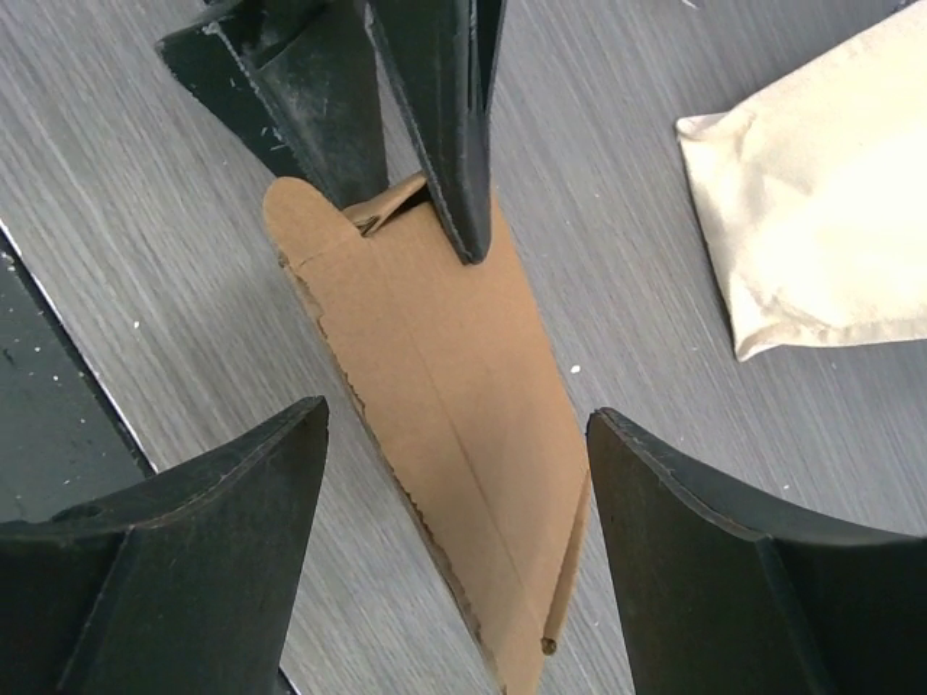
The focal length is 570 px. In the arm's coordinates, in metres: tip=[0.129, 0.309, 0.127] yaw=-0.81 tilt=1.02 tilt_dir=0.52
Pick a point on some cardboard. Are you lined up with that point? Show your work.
Cardboard: at (436, 339)
Where the gripper would land if it went straight down: (455, 415)
Offset right in the picture ~ -0.007 m
Offset up in the picture ~ 0.019 m
Picture right, in the arm's axes = (cos(yaw), sin(yaw)) = (cos(-0.81), sin(-0.81)) = (0.689, -0.724)
Picture up, in the arm's axes = (-sin(yaw), cos(yaw)) = (0.724, 0.689)
Move = offset right * picture right + offset up * picture up = -0.007 * (0.689, -0.724) + 0.019 * (0.724, 0.689) = (0.009, 0.018) m
New position = tip + move = (0.129, 0.309) + (0.009, 0.018) = (0.138, 0.327) m
Length of the move = sqrt(0.009**2 + 0.018**2) = 0.02012 m
Lined up (within 0.02 m)? 0.02012 >= 0.02, so no
